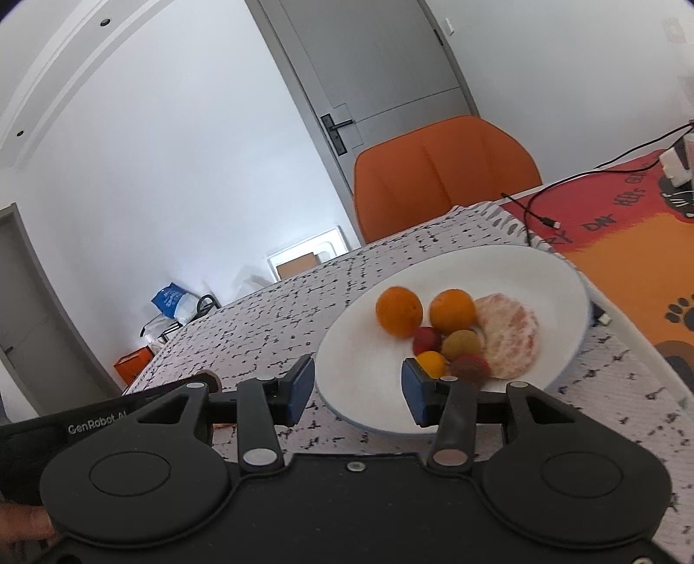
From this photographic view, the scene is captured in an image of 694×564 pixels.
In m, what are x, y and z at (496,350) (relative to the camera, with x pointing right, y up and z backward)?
(0.091, -0.042, -0.194)

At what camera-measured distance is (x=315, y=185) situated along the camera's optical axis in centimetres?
166.9

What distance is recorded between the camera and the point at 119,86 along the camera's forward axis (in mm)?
1349

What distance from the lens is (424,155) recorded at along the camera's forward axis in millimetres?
765

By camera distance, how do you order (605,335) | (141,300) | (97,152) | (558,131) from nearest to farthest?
(605,335), (558,131), (97,152), (141,300)

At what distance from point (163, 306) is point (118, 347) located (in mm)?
991

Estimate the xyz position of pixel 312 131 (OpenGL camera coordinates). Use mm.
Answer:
(-227, 806, -1537)

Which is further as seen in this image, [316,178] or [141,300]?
[141,300]

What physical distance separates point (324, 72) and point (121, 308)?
2.163 meters

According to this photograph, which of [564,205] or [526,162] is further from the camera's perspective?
[526,162]

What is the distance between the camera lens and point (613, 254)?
9.66 inches

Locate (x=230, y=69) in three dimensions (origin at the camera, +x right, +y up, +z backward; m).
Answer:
(-0.691, 1.190, -1.381)

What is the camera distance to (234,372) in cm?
34.8

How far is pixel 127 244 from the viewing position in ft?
5.917

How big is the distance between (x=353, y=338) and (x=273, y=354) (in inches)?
4.95

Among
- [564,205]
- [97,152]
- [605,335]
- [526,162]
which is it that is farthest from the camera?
[97,152]

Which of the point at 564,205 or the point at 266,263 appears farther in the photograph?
the point at 266,263

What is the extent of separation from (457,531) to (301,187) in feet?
5.781

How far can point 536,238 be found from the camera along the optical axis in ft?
0.996

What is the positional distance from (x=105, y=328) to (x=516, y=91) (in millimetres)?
3139

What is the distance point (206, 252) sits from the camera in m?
1.839

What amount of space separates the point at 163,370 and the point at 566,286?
0.557 m

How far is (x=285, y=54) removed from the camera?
1.351 meters
